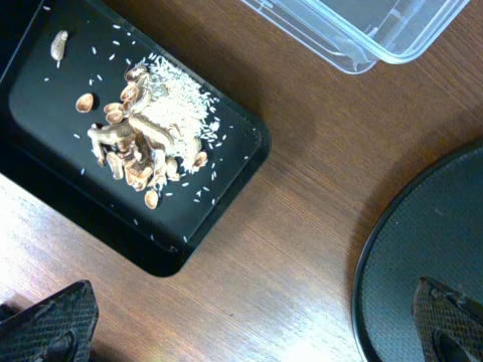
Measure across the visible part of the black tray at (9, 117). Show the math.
Real size ≈ 18.7 cm
Edges: (45, 201), (153, 42)
Size in the image = √((153 - 45)² + (201 - 42)²) = 192 px
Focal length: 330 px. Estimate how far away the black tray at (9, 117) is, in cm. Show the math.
Distance = focal length · real size / size in the image = 330 · 18.7 / 192 = 32.1 cm
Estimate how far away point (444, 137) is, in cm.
32.8
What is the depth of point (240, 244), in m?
0.359
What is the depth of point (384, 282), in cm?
35.9
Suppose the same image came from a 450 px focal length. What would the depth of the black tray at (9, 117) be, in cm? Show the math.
Distance = focal length · real size / size in the image = 450 · 18.7 / 192 = 43.8 cm
